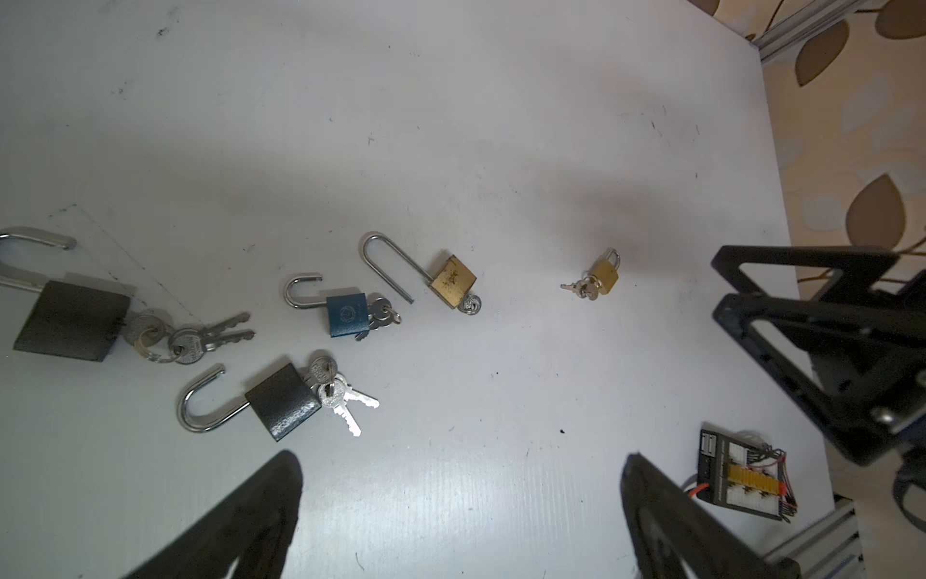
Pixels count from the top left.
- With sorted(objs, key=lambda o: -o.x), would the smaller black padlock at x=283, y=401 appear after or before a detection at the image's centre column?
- After.
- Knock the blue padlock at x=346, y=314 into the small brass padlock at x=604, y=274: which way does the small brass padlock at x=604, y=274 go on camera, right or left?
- Right.
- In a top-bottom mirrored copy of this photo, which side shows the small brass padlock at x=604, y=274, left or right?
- Right.
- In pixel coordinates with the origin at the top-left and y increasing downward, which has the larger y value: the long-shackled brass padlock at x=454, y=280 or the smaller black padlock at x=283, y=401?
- The smaller black padlock.
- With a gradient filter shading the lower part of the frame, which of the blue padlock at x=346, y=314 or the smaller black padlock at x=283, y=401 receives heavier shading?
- The smaller black padlock.
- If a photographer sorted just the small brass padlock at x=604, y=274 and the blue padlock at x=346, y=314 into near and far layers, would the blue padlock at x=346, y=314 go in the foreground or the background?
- The foreground.
